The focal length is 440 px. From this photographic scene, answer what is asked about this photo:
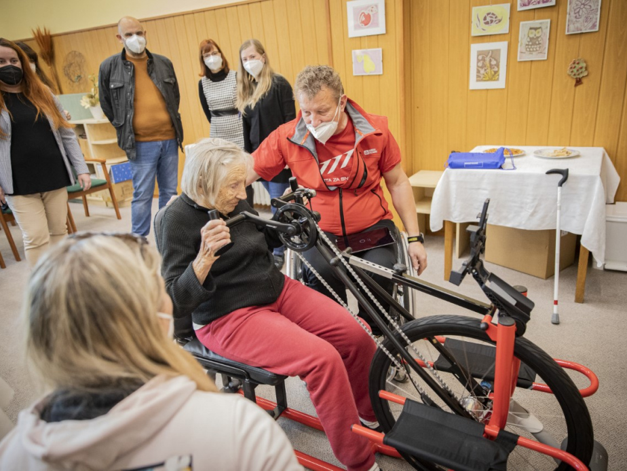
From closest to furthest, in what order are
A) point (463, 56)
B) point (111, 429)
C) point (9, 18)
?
point (111, 429)
point (463, 56)
point (9, 18)

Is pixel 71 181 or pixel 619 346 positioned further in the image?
pixel 71 181

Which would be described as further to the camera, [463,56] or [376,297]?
[463,56]

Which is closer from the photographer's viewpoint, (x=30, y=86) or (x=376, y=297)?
(x=376, y=297)

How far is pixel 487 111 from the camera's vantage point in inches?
124

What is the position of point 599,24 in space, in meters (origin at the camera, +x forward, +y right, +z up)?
(2.65, 1.74, 1.28)

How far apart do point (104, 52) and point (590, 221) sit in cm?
480

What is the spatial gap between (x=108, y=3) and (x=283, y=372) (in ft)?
15.3

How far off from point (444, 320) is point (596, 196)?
1517 millimetres

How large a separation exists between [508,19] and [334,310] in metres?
2.43

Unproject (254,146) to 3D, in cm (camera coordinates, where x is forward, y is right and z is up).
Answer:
(319, -42, 64)

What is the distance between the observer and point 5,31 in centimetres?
539

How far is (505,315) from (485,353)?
1.08 ft

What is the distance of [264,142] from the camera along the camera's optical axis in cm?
201

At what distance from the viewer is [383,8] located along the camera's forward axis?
312 centimetres

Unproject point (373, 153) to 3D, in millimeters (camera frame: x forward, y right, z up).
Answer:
(1870, 255, 344)

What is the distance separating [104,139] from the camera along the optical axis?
5.04 metres

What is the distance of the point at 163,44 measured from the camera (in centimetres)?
430

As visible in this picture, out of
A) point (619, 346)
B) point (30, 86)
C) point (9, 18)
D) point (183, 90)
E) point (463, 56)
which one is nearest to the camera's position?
point (619, 346)

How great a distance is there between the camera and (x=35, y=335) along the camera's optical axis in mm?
717

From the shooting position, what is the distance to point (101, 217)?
4.85m

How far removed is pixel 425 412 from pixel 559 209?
1555 mm

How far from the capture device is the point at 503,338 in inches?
45.2
